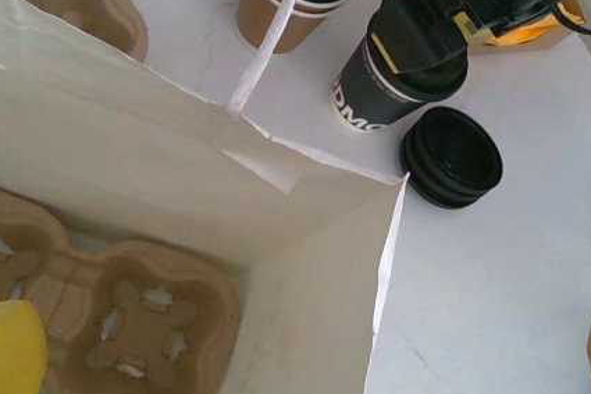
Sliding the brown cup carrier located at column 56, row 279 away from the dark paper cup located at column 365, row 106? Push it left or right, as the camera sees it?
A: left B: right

A

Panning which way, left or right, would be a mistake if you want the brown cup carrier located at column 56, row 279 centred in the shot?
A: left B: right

B

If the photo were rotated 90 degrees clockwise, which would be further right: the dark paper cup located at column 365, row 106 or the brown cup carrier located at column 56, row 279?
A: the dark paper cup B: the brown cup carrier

A

